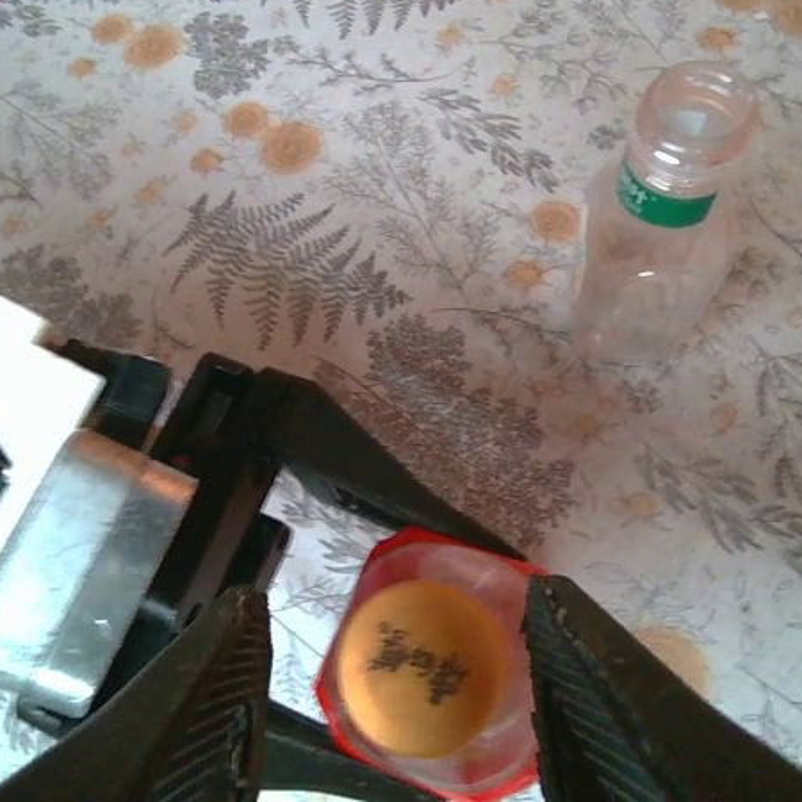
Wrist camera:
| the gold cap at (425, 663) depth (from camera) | 12 cm |
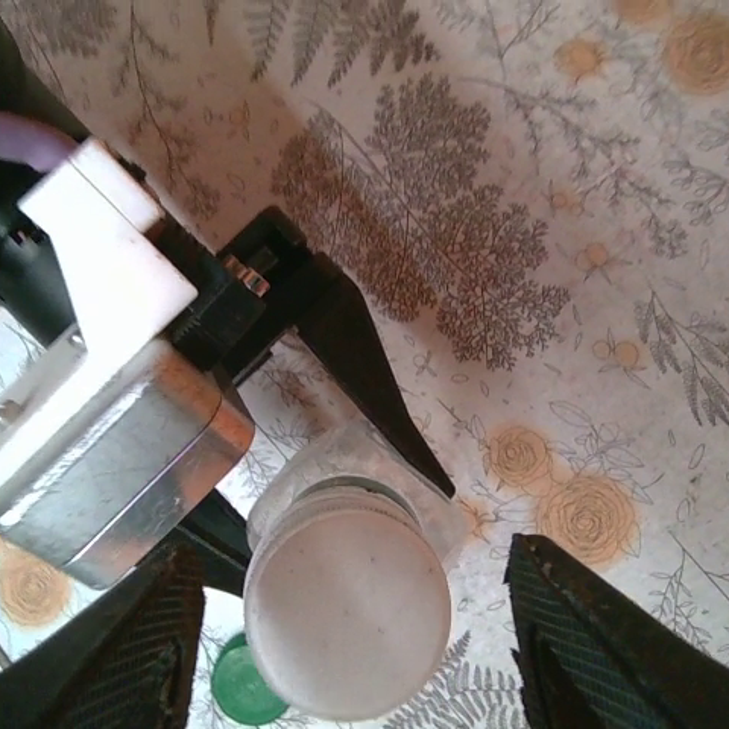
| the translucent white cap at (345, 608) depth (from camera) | 10 cm |
